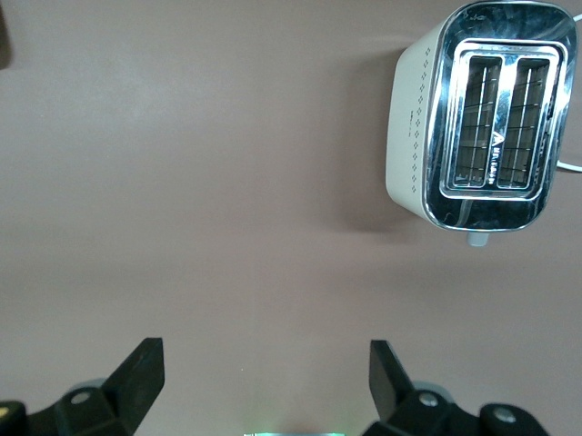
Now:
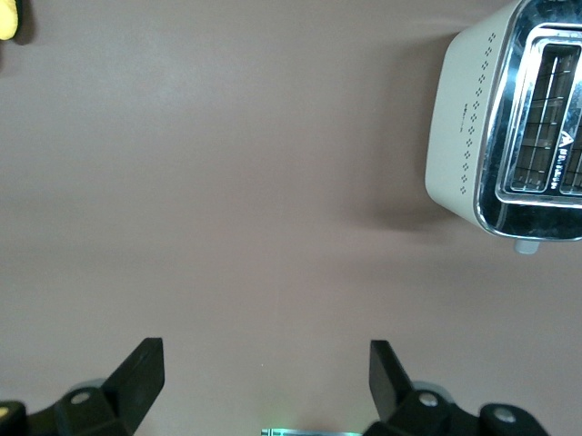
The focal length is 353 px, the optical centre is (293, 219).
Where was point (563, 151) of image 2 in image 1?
[496, 149]
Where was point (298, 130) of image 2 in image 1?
[265, 141]
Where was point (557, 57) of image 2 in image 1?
[486, 67]
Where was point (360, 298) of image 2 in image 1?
[333, 299]
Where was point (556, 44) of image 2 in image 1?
[480, 56]
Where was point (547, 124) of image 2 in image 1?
[483, 127]
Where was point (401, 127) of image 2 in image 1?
[361, 135]
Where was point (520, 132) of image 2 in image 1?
[457, 133]
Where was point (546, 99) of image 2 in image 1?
[480, 104]
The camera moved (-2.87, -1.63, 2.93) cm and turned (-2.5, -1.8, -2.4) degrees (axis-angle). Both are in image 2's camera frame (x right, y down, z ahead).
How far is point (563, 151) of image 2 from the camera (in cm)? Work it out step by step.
In image 1: (496, 149)
Lens distortion: small
Corrected for the turn = (496, 149) rotated by (2.5, 1.8, 2.4) degrees = (516, 140)
Parallax in x = 516 - 563 = -47 px
Pixels from centre = 516 - 293 = 223 px
Depth = (focal length * move right - pixels from centre * move ahead) / parallax = (353 * (-2.87) - 223 * 2.93) / (-47) = (-1013.11 - 653.39) / (-47) = -1666.5 / (-47) = 35.5 cm
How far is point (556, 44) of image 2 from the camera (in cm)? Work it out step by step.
In image 1: (480, 56)
Lens distortion: small
Corrected for the turn = (480, 56) rotated by (2.5, 1.8, 2.4) degrees = (506, 42)
Parallax in x = 506 - 556 = -50 px
Pixels from centre = 506 - 293 = 213 px
Depth = (focal length * move right - pixels from centre * move ahead) / parallax = (353 * (-2.87) - 213 * 2.93) / (-50) = (-1013.11 - 624.09) / (-50) = -1637.2 / (-50) = 32.7 cm
